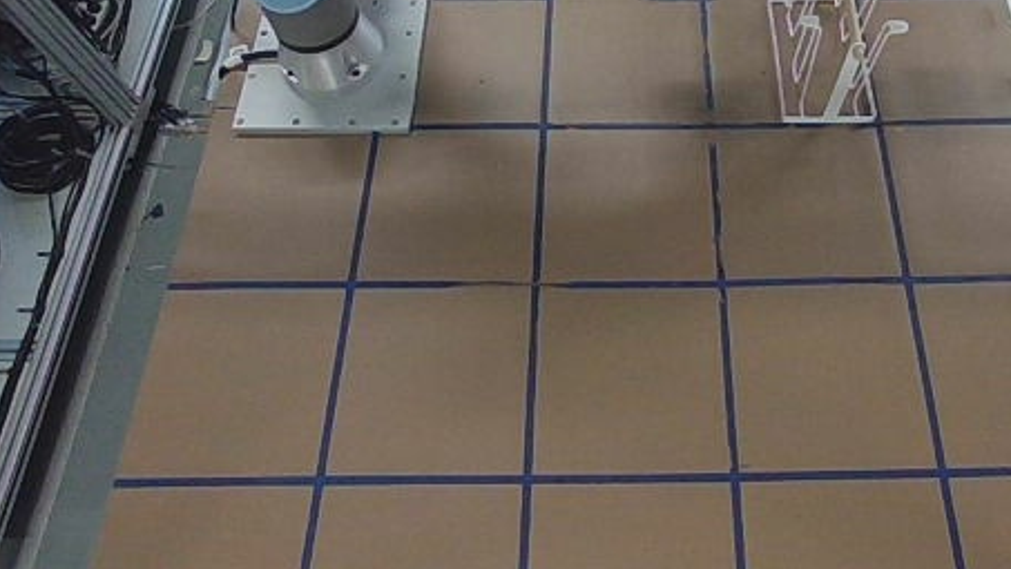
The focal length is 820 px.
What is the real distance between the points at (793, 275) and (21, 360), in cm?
160.1
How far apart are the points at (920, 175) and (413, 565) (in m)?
0.80
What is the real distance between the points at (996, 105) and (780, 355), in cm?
50.3
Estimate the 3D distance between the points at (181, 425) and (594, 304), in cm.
51.0
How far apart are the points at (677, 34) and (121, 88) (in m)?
1.43
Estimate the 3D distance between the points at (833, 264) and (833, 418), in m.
0.20
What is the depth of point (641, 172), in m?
1.14
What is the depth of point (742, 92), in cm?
120.4
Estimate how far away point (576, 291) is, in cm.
105.7
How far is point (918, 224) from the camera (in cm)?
109.6
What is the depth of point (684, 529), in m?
0.91
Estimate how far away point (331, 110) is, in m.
1.18
